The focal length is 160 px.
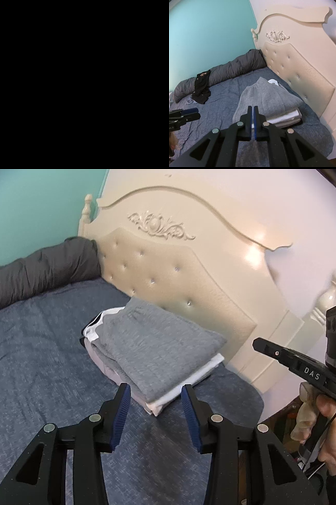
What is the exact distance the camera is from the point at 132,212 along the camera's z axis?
0.563 metres

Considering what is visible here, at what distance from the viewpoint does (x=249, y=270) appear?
420 mm

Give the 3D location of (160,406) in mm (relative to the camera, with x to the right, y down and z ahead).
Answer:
(-12, 123, 262)

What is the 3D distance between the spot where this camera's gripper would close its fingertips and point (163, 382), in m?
0.132

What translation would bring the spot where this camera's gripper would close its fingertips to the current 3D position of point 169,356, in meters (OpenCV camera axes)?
(0.014, -0.004, 0.165)

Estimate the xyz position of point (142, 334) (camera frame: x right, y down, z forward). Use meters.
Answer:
(-0.053, -0.005, 0.334)

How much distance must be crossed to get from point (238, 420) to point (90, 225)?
128.6 centimetres

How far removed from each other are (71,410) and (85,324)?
0.353 metres

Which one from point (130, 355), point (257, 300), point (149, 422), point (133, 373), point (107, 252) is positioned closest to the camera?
point (133, 373)

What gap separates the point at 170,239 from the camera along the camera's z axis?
1.747 feet

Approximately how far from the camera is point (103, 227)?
0.711 metres

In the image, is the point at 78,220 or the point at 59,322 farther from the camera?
the point at 78,220

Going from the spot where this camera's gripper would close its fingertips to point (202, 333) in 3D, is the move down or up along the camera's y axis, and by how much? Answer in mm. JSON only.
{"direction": "up", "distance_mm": 50}

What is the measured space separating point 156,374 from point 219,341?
0.625 feet

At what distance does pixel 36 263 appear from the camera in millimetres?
544

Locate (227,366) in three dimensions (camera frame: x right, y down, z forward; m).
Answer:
(0.245, 0.117, 0.608)

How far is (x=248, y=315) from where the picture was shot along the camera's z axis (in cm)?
48.1

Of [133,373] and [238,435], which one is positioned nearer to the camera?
[238,435]

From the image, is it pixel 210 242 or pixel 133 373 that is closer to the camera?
pixel 133 373

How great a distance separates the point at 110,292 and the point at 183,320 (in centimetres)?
54.2

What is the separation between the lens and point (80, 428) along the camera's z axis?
0.059 metres

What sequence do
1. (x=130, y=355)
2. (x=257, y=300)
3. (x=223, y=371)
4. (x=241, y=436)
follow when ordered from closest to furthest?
(x=241, y=436) < (x=130, y=355) < (x=257, y=300) < (x=223, y=371)

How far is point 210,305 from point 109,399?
443mm

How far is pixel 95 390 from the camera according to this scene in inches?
15.61

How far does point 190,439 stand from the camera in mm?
352

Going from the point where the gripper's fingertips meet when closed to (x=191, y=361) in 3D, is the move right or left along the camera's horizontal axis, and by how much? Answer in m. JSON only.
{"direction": "right", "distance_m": 0.055}

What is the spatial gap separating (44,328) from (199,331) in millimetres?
577
